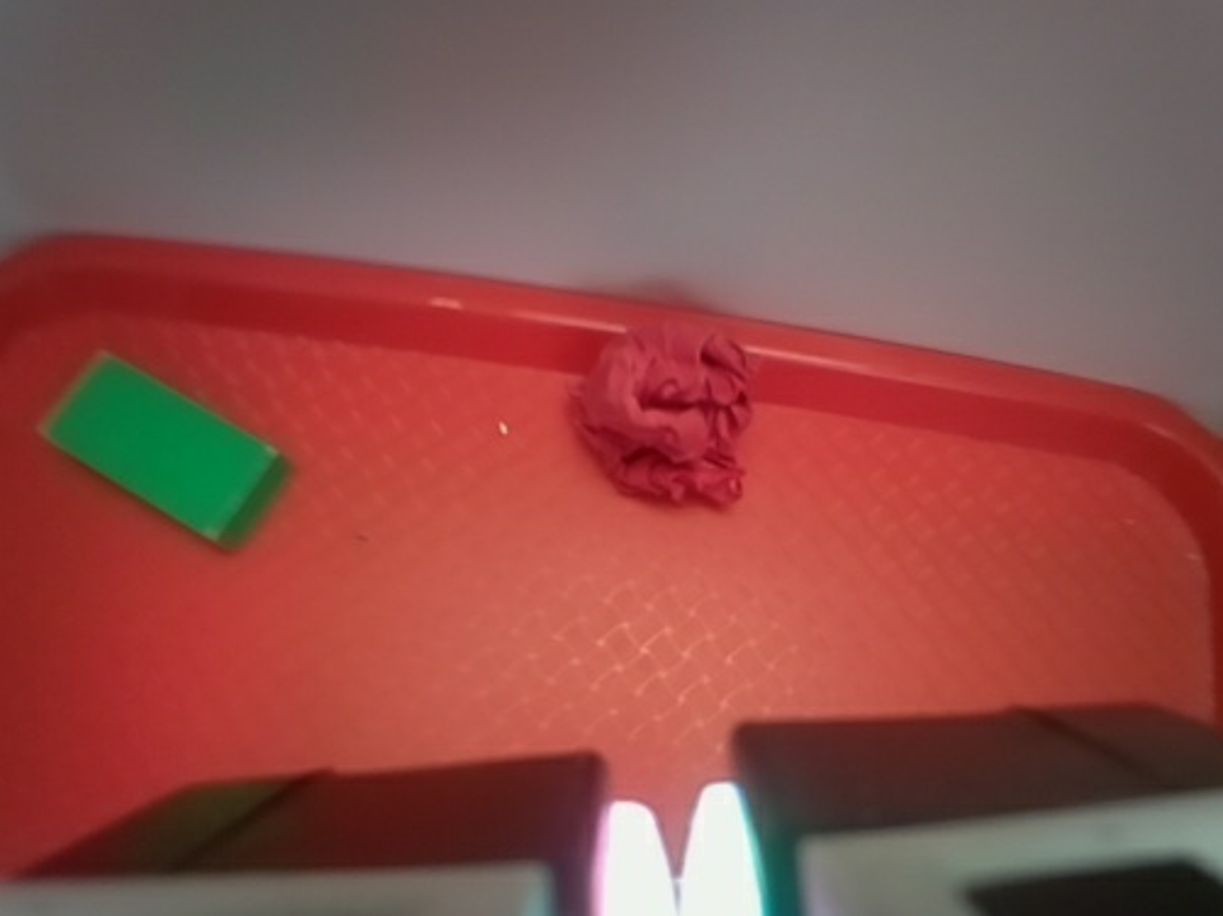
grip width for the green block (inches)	1.1
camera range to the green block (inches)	7.9
